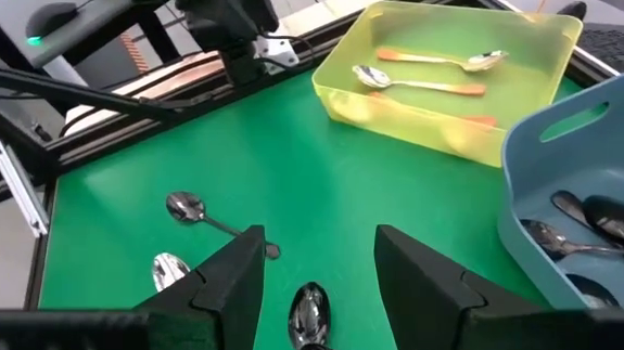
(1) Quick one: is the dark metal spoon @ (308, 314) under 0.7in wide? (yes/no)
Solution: No.
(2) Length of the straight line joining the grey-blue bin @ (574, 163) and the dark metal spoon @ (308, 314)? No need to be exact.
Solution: About 12in, straight-line.
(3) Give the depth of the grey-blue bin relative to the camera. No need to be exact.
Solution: Roughly 13in.
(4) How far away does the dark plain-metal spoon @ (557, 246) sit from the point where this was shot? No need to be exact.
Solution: The camera is 12in from the dark plain-metal spoon @ (557, 246).
